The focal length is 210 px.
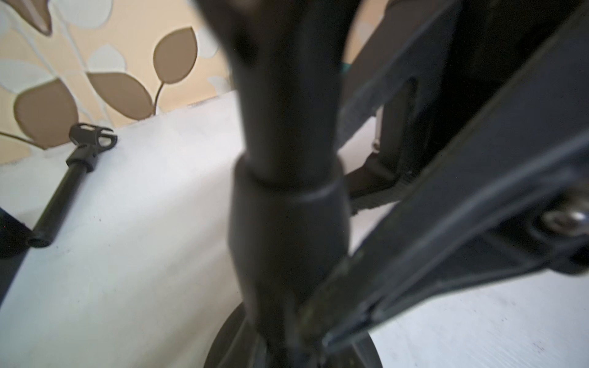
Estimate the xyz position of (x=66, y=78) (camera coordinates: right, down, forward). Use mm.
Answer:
(-354, -154, 318)

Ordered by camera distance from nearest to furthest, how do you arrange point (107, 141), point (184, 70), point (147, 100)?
point (107, 141), point (147, 100), point (184, 70)

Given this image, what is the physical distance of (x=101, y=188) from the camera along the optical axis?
0.845 feet

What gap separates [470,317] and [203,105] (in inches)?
19.54

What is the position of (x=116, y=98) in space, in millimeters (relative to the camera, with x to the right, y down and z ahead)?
(-322, -144, 371)

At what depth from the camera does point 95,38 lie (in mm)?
324

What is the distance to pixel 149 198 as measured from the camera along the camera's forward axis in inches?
9.65

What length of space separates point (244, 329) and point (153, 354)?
12.2 centimetres

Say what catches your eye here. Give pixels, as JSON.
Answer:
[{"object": "black stand pole", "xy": [286, 128]}]

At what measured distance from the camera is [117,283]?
17.4 cm

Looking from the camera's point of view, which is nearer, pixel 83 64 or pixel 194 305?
pixel 194 305

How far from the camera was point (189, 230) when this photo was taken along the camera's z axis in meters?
0.21

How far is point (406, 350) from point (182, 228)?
0.22 m

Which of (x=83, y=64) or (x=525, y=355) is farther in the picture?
(x=83, y=64)

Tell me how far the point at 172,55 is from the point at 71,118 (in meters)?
0.20

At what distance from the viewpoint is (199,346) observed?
0.14 meters

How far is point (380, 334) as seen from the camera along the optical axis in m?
0.15

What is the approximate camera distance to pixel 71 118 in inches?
13.36
